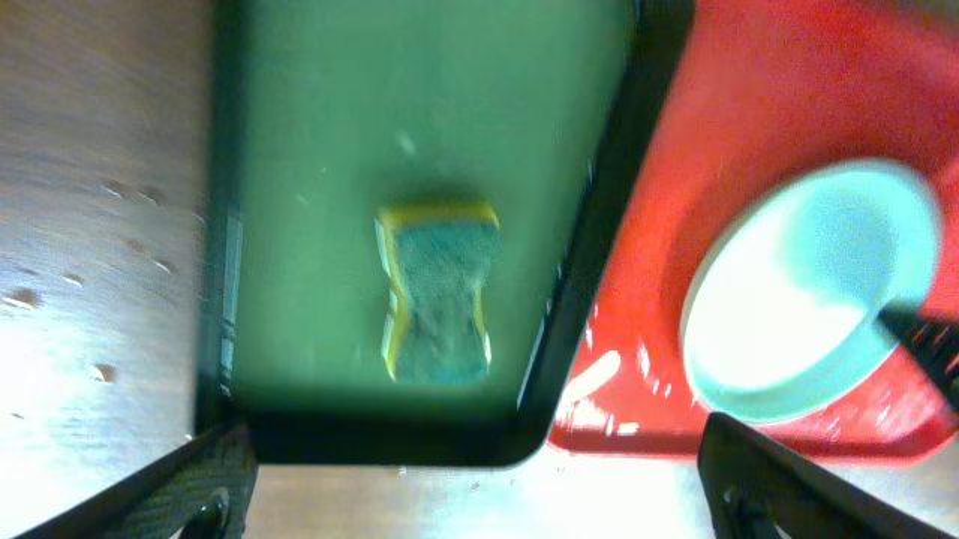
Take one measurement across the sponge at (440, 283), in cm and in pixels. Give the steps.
Physical size ≈ 9.4 cm
Endpoints: (437, 206), (444, 382)
Size in the image = sqrt((444 - 437)^2 + (382 - 206)^2) = 176 px
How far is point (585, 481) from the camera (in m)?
0.364
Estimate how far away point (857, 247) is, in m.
0.326
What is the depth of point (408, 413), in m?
0.295
